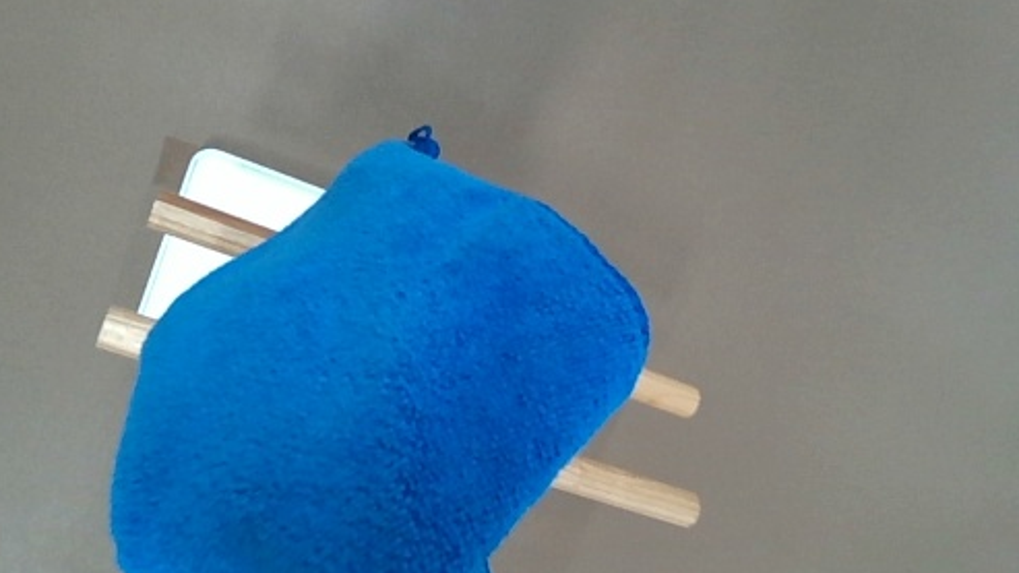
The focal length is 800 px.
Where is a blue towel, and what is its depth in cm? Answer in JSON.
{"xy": [371, 389], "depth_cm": 15.7}
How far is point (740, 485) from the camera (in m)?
0.482
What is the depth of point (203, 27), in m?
0.376
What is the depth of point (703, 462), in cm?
47.4
